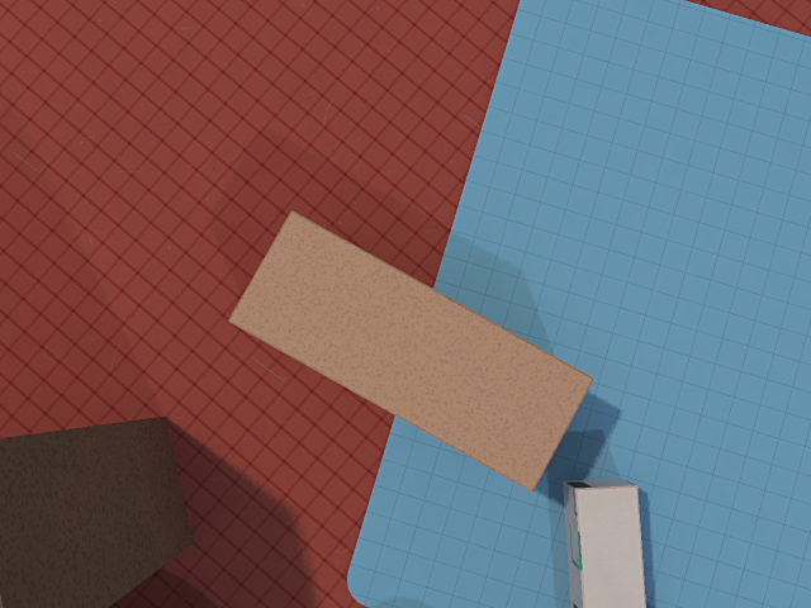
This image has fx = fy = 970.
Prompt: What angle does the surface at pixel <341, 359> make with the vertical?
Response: 90°.

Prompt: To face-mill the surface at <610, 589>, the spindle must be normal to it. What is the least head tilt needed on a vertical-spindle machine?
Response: 0°.

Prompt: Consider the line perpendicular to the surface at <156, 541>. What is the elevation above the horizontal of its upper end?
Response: 0°.

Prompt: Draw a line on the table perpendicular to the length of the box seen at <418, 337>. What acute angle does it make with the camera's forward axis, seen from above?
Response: 29°.

